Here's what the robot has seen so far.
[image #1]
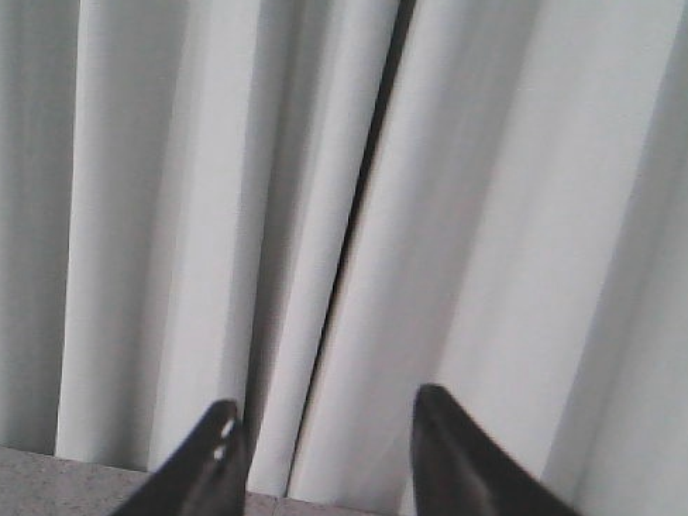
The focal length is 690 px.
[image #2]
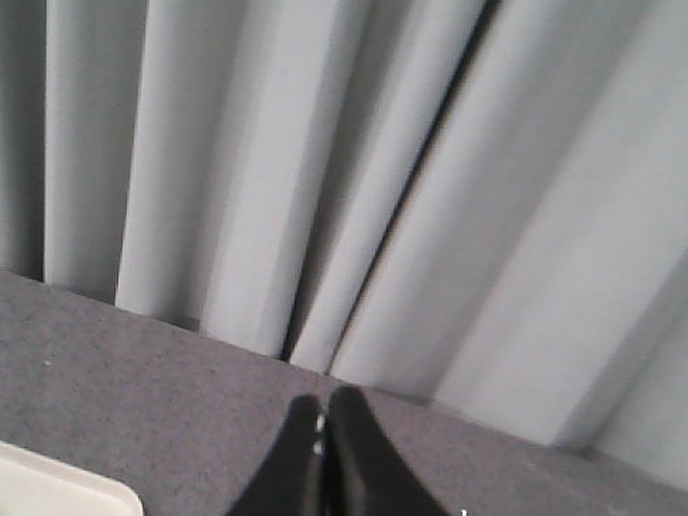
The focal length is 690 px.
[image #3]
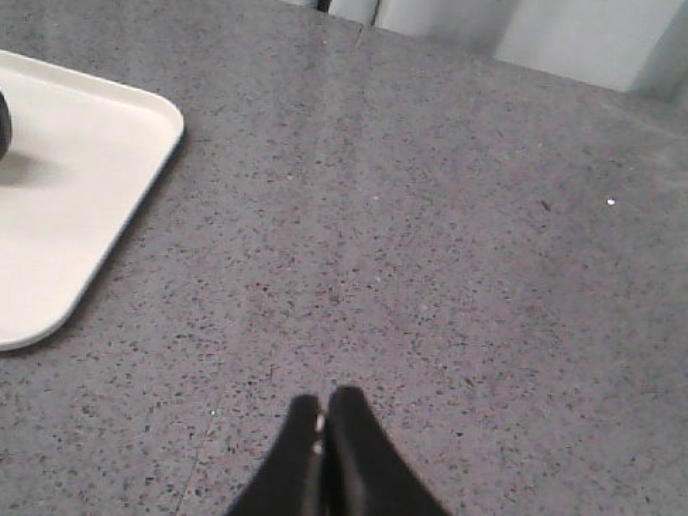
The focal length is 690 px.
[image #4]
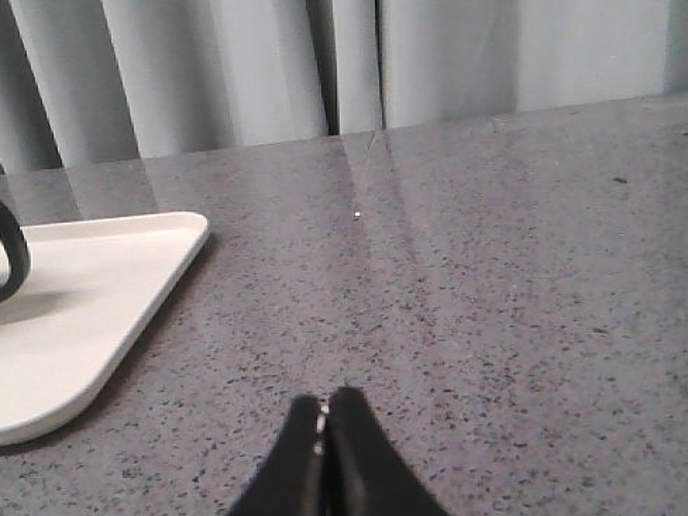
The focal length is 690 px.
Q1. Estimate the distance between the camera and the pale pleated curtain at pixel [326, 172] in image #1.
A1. About 23.4 inches from the camera.

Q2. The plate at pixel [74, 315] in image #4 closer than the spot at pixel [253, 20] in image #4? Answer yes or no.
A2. yes

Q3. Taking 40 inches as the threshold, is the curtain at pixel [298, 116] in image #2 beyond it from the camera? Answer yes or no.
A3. no

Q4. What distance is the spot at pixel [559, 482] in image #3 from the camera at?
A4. It's roughly 13.6 inches from the lens.

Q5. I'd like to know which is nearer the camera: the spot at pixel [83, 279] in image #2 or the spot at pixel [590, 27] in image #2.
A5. I'd say the spot at pixel [590, 27] in image #2.

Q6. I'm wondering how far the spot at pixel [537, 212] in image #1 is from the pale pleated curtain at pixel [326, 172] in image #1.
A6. 7.5 inches

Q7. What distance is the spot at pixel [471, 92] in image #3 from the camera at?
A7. The depth is 22.9 inches.

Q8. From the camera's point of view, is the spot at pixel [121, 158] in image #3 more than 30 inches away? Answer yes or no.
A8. no

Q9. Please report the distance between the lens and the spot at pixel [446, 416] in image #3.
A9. 14.1 inches, roughly.

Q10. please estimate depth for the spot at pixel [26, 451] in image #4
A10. It's roughly 10.7 inches from the lens.

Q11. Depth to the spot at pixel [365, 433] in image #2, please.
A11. The depth is 3.8 inches.

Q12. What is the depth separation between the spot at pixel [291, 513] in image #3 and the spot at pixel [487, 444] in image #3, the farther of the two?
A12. Looks like 10.8 inches.

